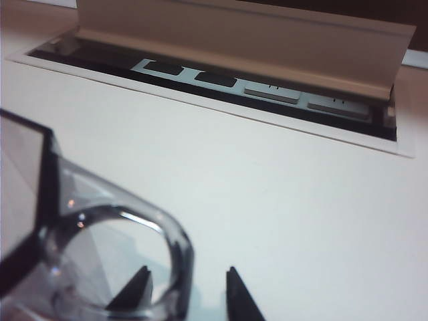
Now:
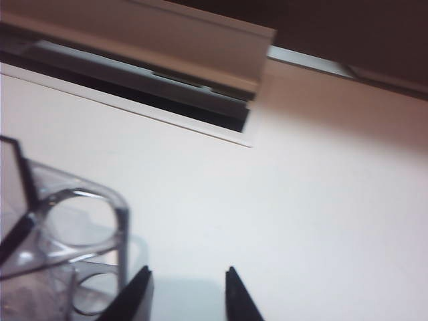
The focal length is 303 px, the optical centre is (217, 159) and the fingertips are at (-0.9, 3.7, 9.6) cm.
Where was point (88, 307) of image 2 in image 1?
out of view
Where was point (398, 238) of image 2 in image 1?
out of view
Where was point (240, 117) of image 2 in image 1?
[387, 124]
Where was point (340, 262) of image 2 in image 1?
out of view
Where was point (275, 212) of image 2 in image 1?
out of view
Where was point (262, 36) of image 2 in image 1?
[399, 35]
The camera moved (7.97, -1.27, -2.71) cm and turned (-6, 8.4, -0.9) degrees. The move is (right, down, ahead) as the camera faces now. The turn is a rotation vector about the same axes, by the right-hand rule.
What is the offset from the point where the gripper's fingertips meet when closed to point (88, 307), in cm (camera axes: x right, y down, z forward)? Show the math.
Match in image 1: out of view, so can't triangulate
Depth: about 16.9 cm
Right of the camera = (x - centre x) * depth / focal length = (88 - 217) * 16.9 / 303 = -7.2 cm
Down from the camera = (y - centre y) * depth / focal length = (307 - 159) * 16.9 / 303 = 8.3 cm
From the fingertips = (right, down, depth) - fingertips = (-7.2, 8.3, 16.9) - (-0.9, 3.7, 9.6) = (-6.3, 4.6, 7.3) cm
Between the fingers? no
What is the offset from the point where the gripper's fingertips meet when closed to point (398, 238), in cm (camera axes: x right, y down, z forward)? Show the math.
Match in image 1: out of view, so can't triangulate
Depth: about 22.5 cm
Right of the camera: about 13.3 cm
Down from the camera: about 5.8 cm
From the fingertips = (right, down, depth) - fingertips = (13.3, 5.8, 22.5) - (-0.9, 3.7, 9.6) = (14.2, 2.1, 12.9) cm
Between the fingers? no
